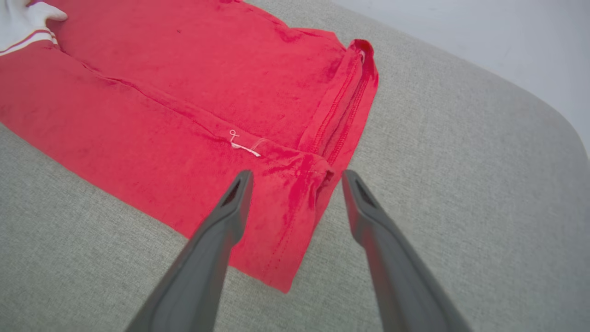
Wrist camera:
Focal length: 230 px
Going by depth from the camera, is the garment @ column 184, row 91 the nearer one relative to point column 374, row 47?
yes
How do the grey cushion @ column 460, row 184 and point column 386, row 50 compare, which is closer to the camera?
the grey cushion @ column 460, row 184
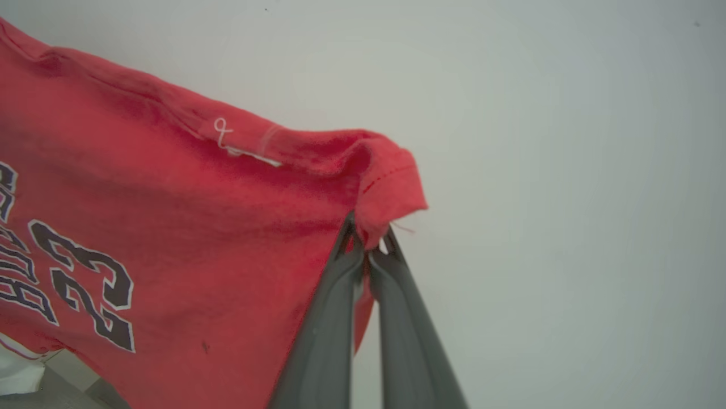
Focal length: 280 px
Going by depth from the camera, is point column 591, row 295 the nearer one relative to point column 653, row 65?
no
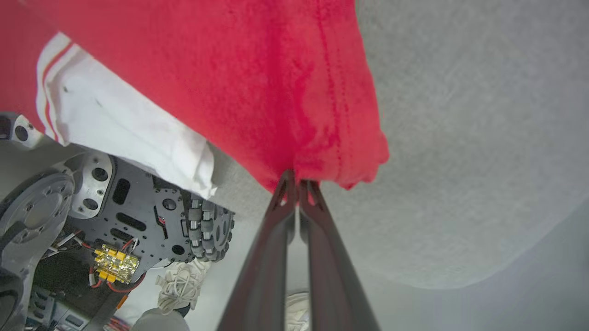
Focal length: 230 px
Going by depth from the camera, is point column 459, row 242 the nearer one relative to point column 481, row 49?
no
